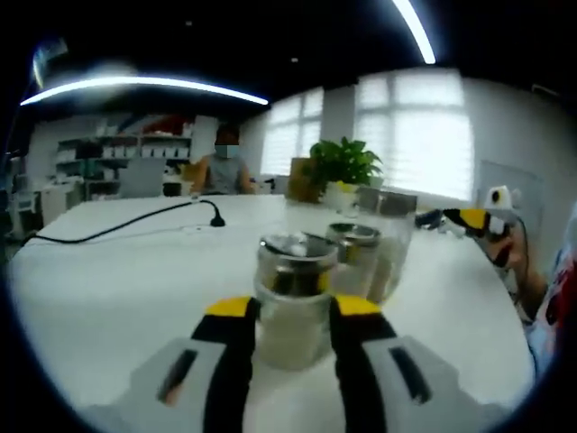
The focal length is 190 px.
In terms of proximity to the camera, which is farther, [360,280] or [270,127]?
[270,127]

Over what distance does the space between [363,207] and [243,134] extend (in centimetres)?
561.6

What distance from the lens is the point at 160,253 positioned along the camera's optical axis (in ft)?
0.76

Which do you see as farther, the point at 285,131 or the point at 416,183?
the point at 285,131

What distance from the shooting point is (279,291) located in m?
0.09

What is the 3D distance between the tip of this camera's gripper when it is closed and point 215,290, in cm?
10.4

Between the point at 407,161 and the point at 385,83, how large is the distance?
1.25 metres

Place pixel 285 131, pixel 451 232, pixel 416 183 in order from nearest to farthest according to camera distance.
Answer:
pixel 451 232 → pixel 416 183 → pixel 285 131

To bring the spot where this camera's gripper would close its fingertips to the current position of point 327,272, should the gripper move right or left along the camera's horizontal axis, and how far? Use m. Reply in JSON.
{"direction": "right", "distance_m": 0.020}

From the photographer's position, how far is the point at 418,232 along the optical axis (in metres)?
0.54

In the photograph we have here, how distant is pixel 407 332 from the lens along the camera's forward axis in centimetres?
12.6

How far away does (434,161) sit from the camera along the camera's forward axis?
1717 millimetres

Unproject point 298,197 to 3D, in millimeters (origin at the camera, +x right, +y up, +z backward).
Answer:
(28, 96, -1054)

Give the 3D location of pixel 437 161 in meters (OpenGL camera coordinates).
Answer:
(1.705, 0.618, -1.683)

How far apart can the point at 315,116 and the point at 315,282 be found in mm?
3525

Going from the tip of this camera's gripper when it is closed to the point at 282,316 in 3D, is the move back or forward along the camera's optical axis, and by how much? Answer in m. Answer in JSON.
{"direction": "back", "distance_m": 0.036}

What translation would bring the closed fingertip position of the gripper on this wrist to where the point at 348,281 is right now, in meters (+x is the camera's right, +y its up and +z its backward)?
(0.042, 0.002, -0.001)

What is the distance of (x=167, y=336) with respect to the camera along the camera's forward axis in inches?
3.92

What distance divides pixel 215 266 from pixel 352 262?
7.33 inches

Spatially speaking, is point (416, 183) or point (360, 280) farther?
point (416, 183)

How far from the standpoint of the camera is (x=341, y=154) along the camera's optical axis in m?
0.87

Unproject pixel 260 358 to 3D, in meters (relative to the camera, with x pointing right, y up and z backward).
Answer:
(-0.024, -0.103, -0.104)

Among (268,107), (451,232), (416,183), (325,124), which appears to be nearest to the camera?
(451,232)

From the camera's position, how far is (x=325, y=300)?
0.10 m

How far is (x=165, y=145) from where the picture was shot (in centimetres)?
372.9

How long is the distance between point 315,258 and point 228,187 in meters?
1.69

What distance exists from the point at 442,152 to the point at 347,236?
2394 millimetres
